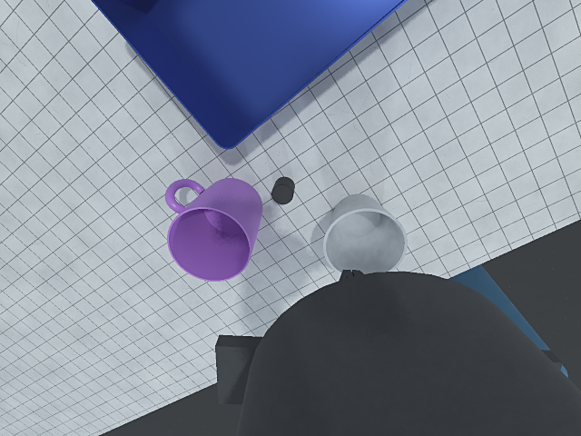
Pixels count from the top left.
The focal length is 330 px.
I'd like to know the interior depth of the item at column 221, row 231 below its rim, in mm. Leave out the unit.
99
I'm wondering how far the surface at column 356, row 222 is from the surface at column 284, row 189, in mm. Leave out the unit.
108
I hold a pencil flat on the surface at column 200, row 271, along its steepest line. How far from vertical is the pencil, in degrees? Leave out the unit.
1
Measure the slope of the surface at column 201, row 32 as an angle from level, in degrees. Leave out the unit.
0
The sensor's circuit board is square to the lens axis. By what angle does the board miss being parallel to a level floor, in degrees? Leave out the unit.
25
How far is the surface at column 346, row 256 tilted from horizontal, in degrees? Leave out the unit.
80
